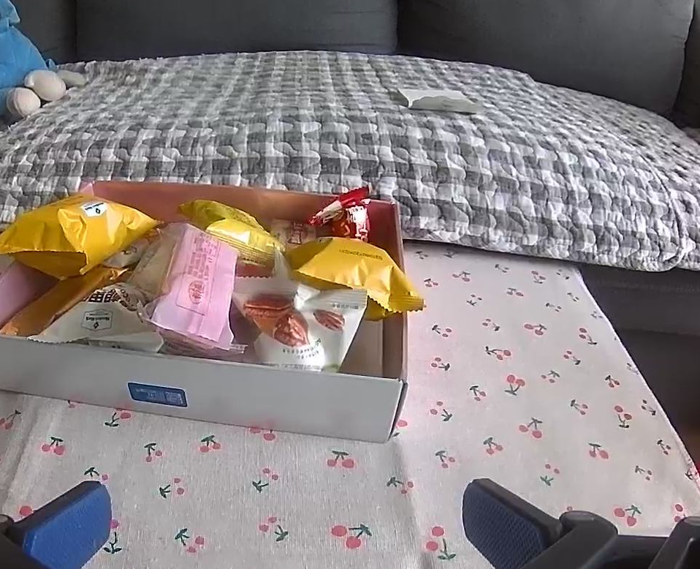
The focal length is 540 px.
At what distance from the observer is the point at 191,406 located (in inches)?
10.65

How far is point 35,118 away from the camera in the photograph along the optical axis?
1.854 feet

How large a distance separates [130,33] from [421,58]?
0.484 metres

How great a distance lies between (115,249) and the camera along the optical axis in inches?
13.98

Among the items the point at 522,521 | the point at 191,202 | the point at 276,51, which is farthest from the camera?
the point at 276,51

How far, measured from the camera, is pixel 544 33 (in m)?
0.839

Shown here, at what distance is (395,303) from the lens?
0.969 ft

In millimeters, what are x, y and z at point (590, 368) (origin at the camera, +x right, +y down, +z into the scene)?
(168, 53, 349)

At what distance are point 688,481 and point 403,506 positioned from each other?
0.611ft

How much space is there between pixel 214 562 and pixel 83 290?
19.1 cm

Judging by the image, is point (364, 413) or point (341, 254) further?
point (341, 254)

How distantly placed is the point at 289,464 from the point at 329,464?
2.0cm

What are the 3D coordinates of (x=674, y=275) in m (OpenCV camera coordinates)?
(0.328, -0.020, 0.480)

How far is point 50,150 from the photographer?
0.465 metres

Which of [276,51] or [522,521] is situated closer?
[522,521]

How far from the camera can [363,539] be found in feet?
0.750

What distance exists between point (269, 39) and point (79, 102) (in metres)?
0.343

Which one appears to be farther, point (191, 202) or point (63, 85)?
point (63, 85)

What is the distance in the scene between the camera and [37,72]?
624 millimetres

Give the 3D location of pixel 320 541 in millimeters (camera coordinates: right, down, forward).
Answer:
(-12, 115, 225)

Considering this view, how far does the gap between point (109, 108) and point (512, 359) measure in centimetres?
50.5

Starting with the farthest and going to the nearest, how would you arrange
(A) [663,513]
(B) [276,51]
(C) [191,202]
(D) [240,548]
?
(B) [276,51]
(C) [191,202]
(A) [663,513]
(D) [240,548]

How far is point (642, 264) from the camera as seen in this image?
45.7 centimetres
